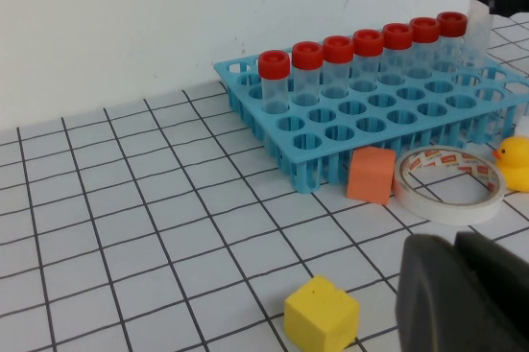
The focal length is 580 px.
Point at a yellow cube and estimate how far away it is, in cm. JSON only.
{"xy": [321, 313], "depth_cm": 36.1}
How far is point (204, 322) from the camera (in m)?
0.396
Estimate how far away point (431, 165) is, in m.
0.545
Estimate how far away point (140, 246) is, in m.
0.460
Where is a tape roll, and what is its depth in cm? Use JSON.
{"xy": [434, 155], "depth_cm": 54.4}
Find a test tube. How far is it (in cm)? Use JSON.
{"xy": [274, 63], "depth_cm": 51.9}
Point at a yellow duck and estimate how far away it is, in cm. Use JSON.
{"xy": [513, 152], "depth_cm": 50.5}
